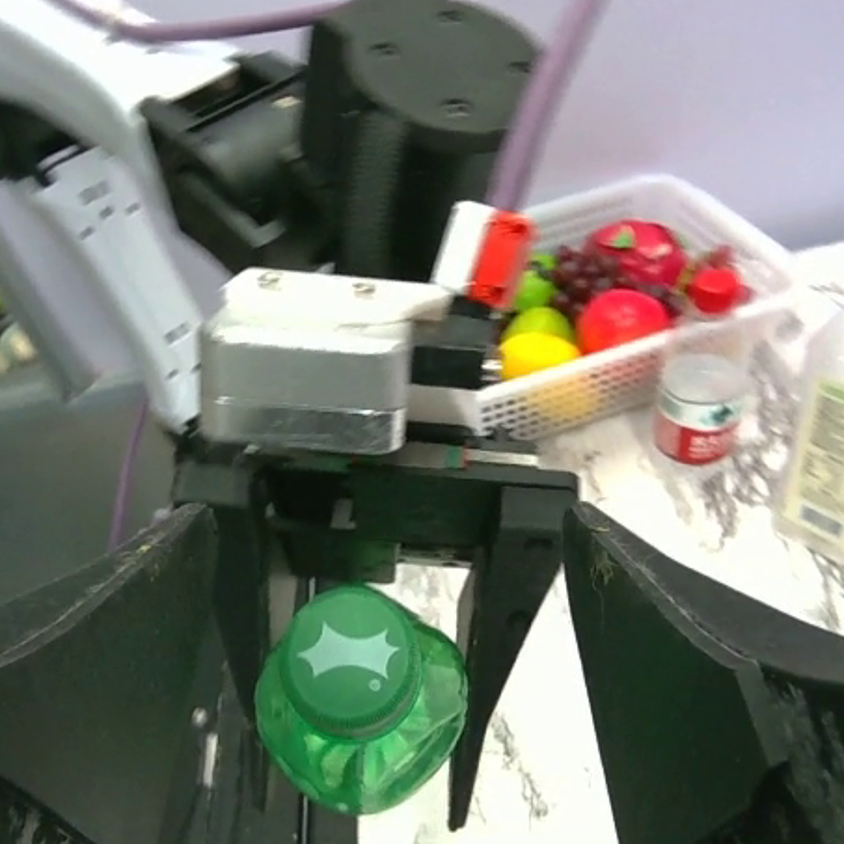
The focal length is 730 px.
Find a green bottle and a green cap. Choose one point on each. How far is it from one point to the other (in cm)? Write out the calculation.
Green bottle: pixel (360, 694), depth ~ 14.7 cm
Green cap: pixel (347, 651), depth ~ 14.9 cm
Difference in the image plane ~ 0.8 cm
Depth difference = 14.9 - 14.7 = 0.2 cm
Distance = sqrt(difference in the image plane**2 + depth difference**2) = sqrt(0.8**2 + 0.2**2) = 0.8 cm
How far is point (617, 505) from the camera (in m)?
0.596
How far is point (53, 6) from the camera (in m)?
0.335
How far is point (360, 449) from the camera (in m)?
0.147
